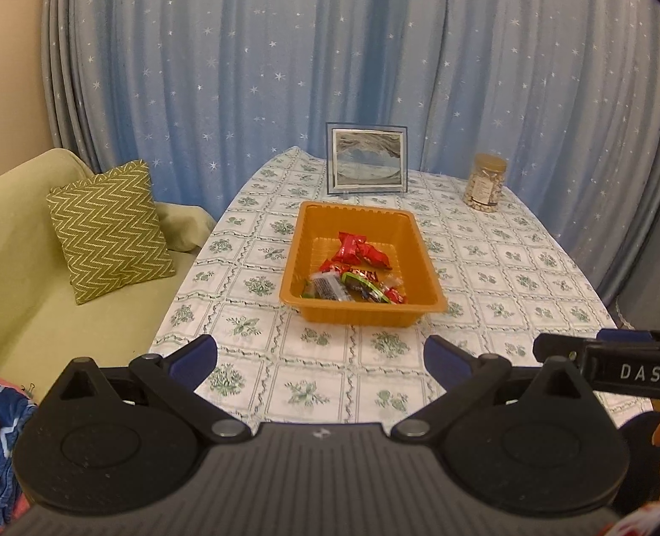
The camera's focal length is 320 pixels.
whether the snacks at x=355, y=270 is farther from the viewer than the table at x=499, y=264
No.
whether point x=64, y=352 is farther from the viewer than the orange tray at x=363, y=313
Yes.
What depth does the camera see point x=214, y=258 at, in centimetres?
~52.1 centimetres.
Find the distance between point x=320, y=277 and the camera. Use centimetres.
~47.7 centimetres.
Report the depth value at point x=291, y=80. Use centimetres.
~84.3 centimetres.
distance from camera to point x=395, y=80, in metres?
~0.802 metres.
